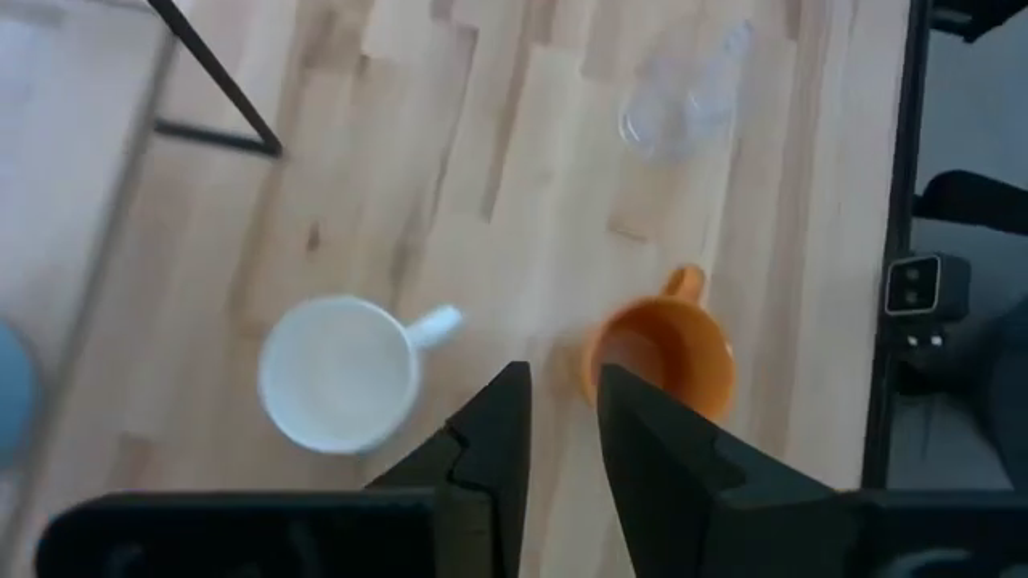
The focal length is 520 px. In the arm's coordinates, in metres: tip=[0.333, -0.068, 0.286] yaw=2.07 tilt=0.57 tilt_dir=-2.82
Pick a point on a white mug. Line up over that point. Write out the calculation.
White mug: pixel (336, 373)
Going straight down, the gripper lands at: (490, 398)
Offset right in the picture ≈ -0.098 m
Offset up in the picture ≈ 0.013 m
Picture right, in the arm's axes = (cos(yaw), sin(yaw)) = (cos(2.07), sin(2.07)) = (-0.479, 0.878)
Picture up, in the arm's axes = (-sin(yaw), cos(yaw)) = (-0.878, -0.479)
Move = offset right × picture right + offset up × picture up = -0.098 × (-0.479, 0.878) + 0.013 × (-0.878, -0.479) = (0.036, -0.092) m
Target = tip + move = (0.333, -0.068) + (0.036, -0.092) = (0.369, -0.160) m
Length of the move = √(0.036² + (-0.092)²) = 0.099 m
Lined up already (within 0.02 m)? 0.099 ≥ 0.02, so no
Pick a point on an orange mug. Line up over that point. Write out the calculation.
Orange mug: pixel (662, 357)
Going straight down, the gripper lands at: (490, 398)
Offset right in the picture ≈ 0.123 m
Offset up in the picture ≈ 0.029 m
Picture right, in the arm's axes = (cos(yaw), sin(yaw)) = (cos(2.07), sin(2.07)) = (-0.479, 0.878)
Picture up, in the arm's axes = (-sin(yaw), cos(yaw)) = (-0.878, -0.479)
Move = offset right × picture right + offset up × picture up = 0.123 × (-0.479, 0.878) + 0.029 × (-0.878, -0.479) = (-0.084, 0.094) m
Target = tip + move = (0.333, -0.068) + (-0.084, 0.094) = (0.249, 0.026) m
Length of the move = √((-0.084)² + 0.094²) = 0.126 m
Lined up already (within 0.02 m)? 0.126 ≥ 0.02, so no
